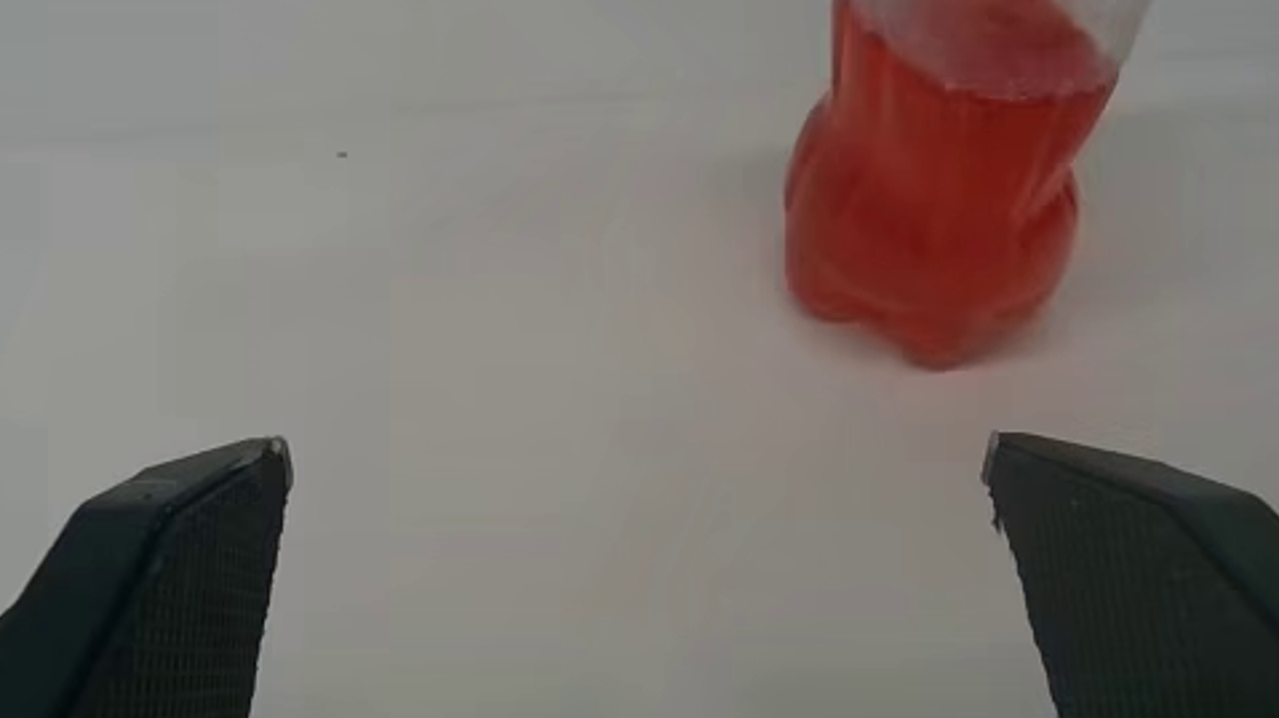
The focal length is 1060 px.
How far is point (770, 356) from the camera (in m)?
0.244
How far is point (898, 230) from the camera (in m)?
0.207
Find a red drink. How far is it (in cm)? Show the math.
Position in the image: (930, 190)
Endpoints: (816, 111), (1072, 179)
Size in the image = sqrt((1072 - 816)^2 + (179 - 111)^2) = 265 px
Physical size ≈ 5.1 cm
Depth = focal length * physical size / size in the image = 1060 * 5.1 / 265 = 20.4 cm
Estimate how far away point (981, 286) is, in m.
0.209
